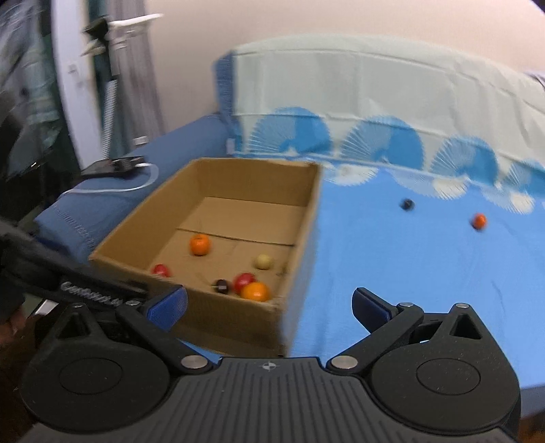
Quick one: depth of point 353,277 in inches? Digits only.
Answer:
16.3
Quick one: depth of point 220,255 in inches? Digits only.
Answer:
17.6
Quick one: depth of point 269,132 in inches? Digits only.
Answer:
30.8
Quick one: depth of point 145,104 in inches? Digits only.
Answer:
37.3
Quick one: depth of point 292,199 in inches? Digits only.
Answer:
21.5
